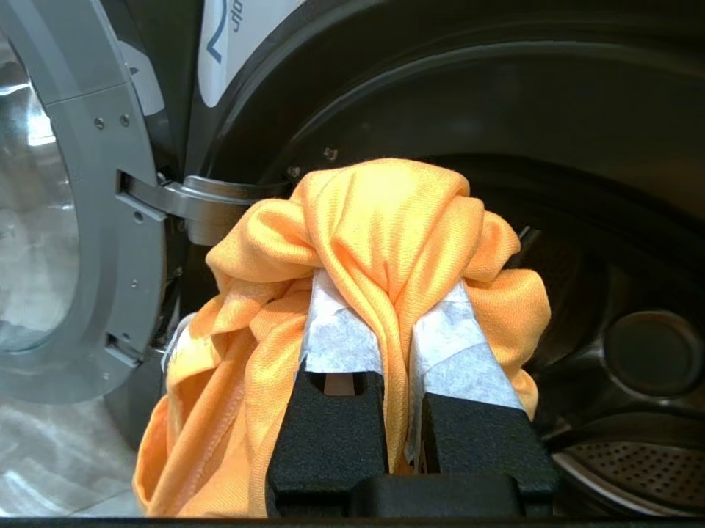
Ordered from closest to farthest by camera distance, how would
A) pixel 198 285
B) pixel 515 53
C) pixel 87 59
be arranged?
pixel 515 53 < pixel 87 59 < pixel 198 285

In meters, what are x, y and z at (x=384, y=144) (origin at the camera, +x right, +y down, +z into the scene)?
(0.021, -0.076, 0.304)

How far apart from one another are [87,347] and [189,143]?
23.7cm

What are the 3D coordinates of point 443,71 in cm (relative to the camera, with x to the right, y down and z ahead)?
(4.9, -10.3, 25.5)

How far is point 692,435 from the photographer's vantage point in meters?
0.69

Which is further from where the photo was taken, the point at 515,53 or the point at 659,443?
the point at 659,443

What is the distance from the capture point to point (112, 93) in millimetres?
315

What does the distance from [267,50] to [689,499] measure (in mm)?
830

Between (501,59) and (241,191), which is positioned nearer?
(501,59)

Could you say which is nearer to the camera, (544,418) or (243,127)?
(243,127)

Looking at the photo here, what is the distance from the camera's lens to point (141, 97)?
31.6 cm

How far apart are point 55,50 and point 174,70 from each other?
0.241ft

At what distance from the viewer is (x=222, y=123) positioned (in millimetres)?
336

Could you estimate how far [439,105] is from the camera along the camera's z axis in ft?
0.88

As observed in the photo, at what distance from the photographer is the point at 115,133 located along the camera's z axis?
33.0 centimetres

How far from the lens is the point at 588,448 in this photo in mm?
776

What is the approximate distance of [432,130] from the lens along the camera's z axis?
0.28m

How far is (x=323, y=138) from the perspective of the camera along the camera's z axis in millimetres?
336

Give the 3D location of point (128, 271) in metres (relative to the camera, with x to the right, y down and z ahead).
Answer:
(-0.183, 0.006, 0.391)

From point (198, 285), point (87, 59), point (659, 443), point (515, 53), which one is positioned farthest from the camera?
point (659, 443)

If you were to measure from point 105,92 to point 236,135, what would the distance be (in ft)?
0.29

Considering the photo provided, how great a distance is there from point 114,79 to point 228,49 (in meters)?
0.08

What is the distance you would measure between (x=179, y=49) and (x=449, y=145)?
0.20 m
